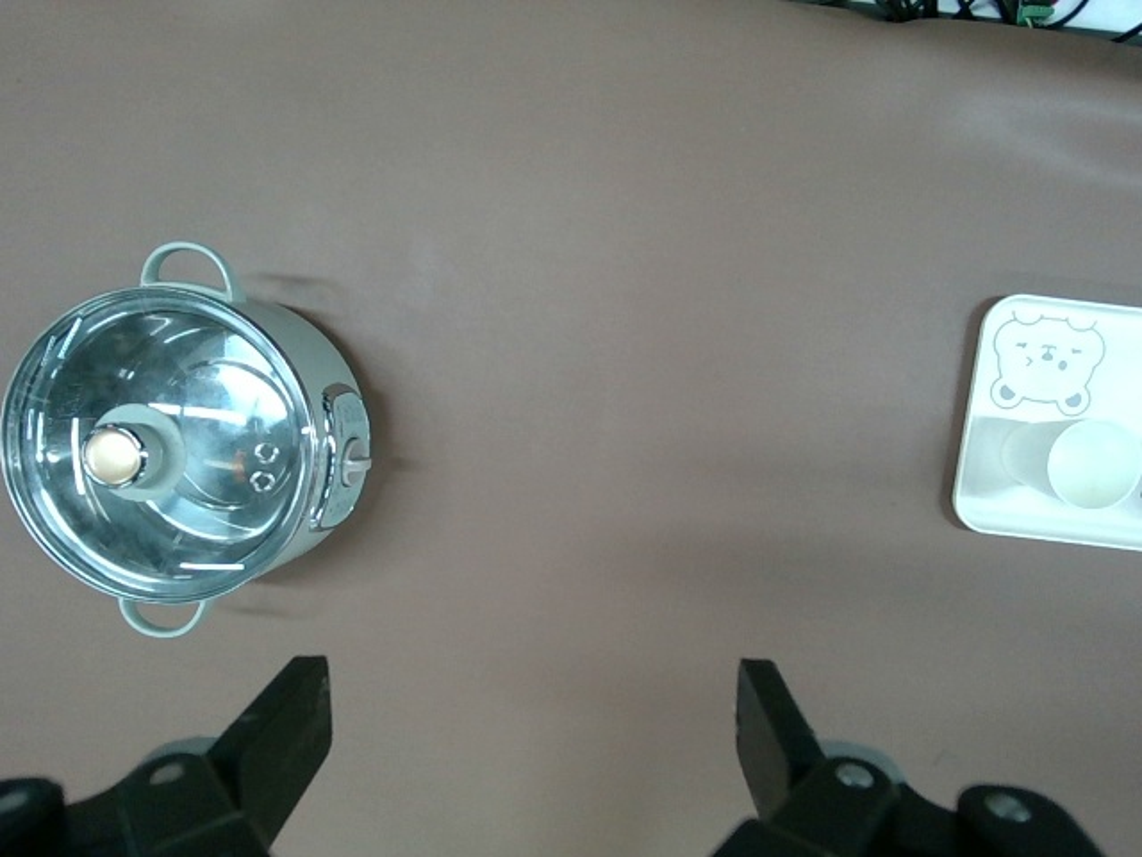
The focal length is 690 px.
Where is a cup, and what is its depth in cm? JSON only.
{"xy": [1092, 465], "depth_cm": 58.8}
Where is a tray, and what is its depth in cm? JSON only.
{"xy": [973, 509], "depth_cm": 64.2}
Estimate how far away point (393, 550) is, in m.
0.661
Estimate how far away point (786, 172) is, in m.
0.626
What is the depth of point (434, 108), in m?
0.625
